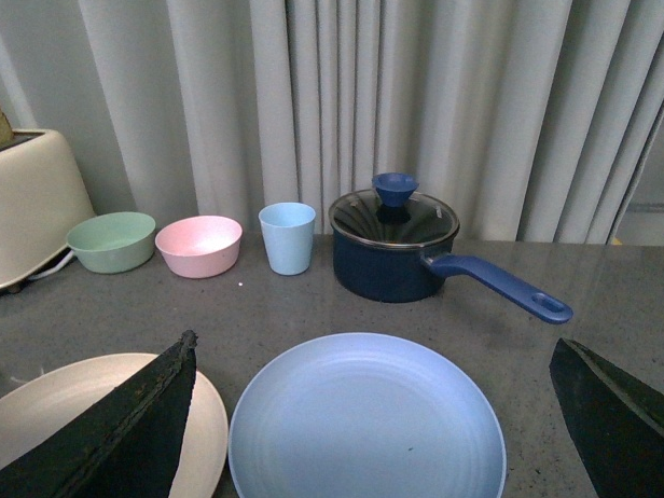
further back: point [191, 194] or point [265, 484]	point [191, 194]
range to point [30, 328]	50 centimeters
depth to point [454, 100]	59 centimeters
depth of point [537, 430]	38 centimeters
